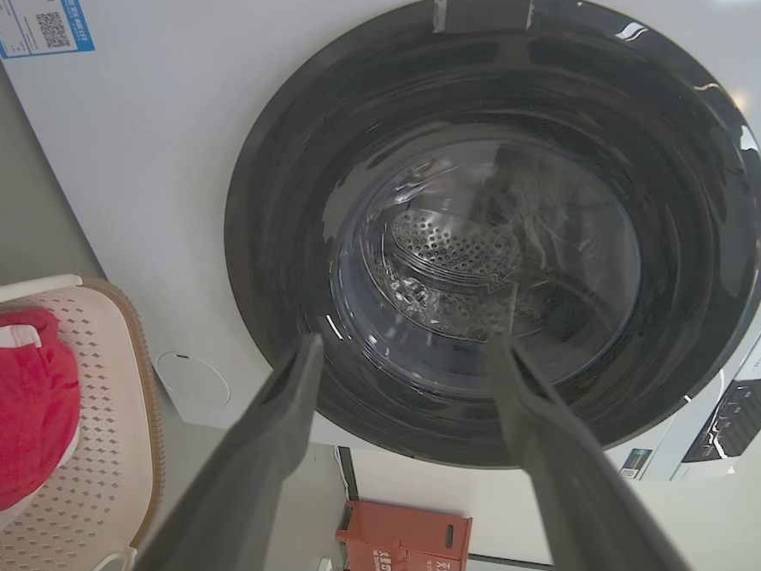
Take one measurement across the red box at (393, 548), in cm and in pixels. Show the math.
Real span ≈ 42.3 cm
Edge pixels: (337, 539), (466, 560)
Apparent span = √((466 − 337)² + (560 − 539)²) = 131 px
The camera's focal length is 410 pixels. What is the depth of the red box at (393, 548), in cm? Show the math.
Depth = focal length × real span / apparent span = 410 × 42.3 / 131 = 132.4 cm
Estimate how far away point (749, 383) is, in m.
0.44
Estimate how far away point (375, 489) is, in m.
1.41
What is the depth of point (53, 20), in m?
0.33
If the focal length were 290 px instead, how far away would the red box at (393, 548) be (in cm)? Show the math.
Depth = focal length × real span / apparent span = 290 × 42.3 / 131 = 93.6 cm
